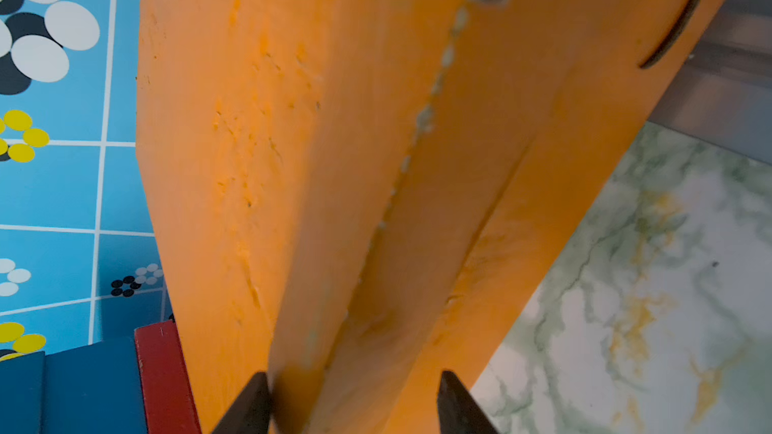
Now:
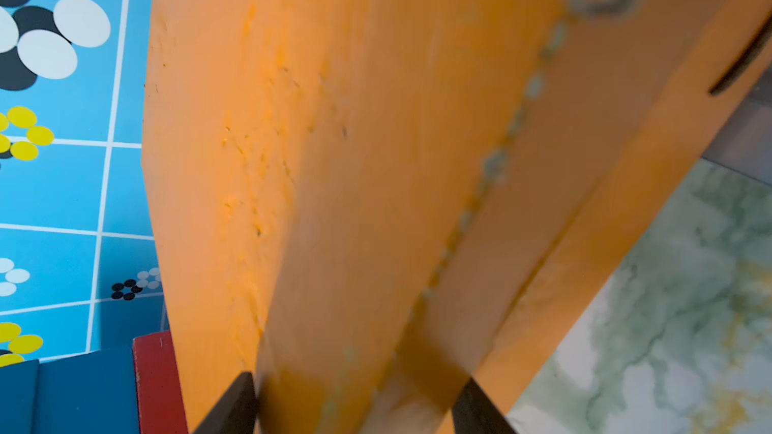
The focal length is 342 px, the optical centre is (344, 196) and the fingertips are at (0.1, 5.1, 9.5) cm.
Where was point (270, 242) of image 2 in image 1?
[259, 211]
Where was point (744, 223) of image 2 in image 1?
[643, 158]
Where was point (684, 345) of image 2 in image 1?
[604, 266]
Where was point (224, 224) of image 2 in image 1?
[218, 201]
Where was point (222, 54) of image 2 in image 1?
[205, 43]
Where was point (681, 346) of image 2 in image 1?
[602, 268]
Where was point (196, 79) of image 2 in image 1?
[183, 68]
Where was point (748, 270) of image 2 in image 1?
[648, 196]
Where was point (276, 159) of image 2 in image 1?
[262, 136]
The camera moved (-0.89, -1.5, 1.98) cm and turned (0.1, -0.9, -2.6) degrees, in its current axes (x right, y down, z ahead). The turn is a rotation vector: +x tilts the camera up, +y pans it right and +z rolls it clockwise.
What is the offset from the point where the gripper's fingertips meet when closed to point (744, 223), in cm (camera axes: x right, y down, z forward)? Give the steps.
Same point in image 1: (643, 158)
Lens distortion: small
Without the rotation = (643, 158) rotated by (-0.1, 0.9, 2.6) degrees = (654, 172)
Shift in x = 654 - 744 = -90 px
Pixels from centre = 654 - 344 = 310 px
Depth = (focal length * move right - pixels from centre * move ahead) / shift = (342 * (-0.89) - 310 * 1.98) / (-90) = (-304.38 - 613.8) / (-90) = -918.18 / (-90) = 10.2 cm
Right of the camera = (x - centre x) * depth / focal length = (744 - 344) * 10.2 / 342 = 11.9 cm
Down from the camera = (y - centre y) * depth / focal length = (223 - 196) * 10.2 / 342 = 0.8 cm
Offset = (right, down, depth) - fingertips = (11.9, 0.8, 10.2) - (0.1, 5.1, 9.5) = (11.8, -4.3, 0.7) cm
Between the fingers? no
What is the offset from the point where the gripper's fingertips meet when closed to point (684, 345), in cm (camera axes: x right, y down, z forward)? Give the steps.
Same point in image 1: (604, 266)
Lens distortion: small
Without the rotation = (604, 266) rotated by (-0.1, 0.9, 2.6) degrees = (609, 279)
Shift in x = 609 - 684 = -75 px
Pixels from centre = 609 - 344 = 265 px
Depth = (focal length * move right - pixels from centre * move ahead) / shift = (342 * (-0.89) - 265 * 1.98) / (-75) = (-304.38 - 524.7) / (-75) = -829.08 / (-75) = 11.1 cm
Right of the camera: about 11.1 cm
Down from the camera: about 4.5 cm
Offset = (right, down, depth) - fingertips = (11.1, 4.5, 11.1) - (0.1, 5.1, 9.5) = (11.0, -0.6, 1.6) cm
Between the fingers? no
